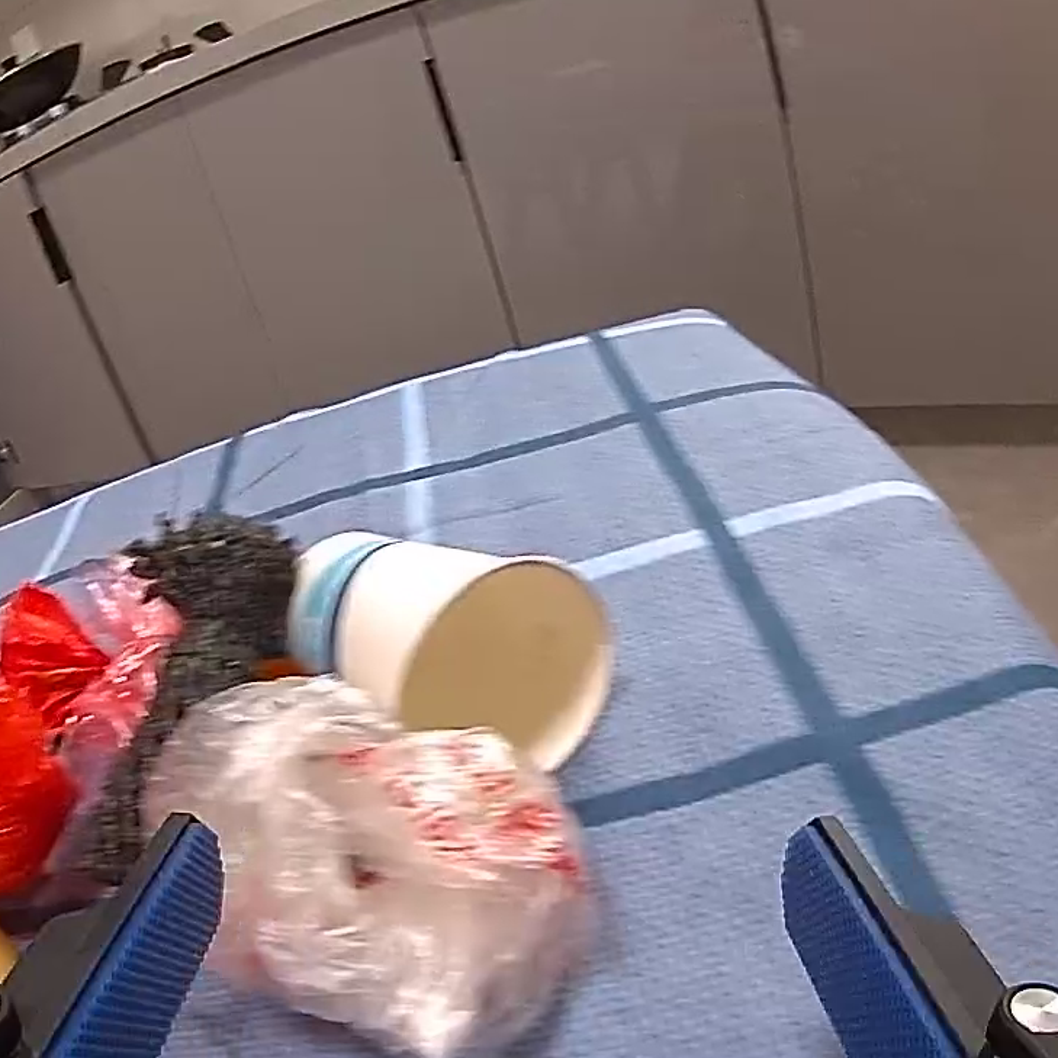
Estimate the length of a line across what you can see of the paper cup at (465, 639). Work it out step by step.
Real size ≈ 9.2 cm
Endpoints: (297, 589), (608, 682)
Size in pixels = √((608 − 297)² + (682 − 589)²) = 325 px
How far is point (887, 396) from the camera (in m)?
1.11
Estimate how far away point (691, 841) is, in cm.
21.1
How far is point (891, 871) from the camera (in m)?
0.18
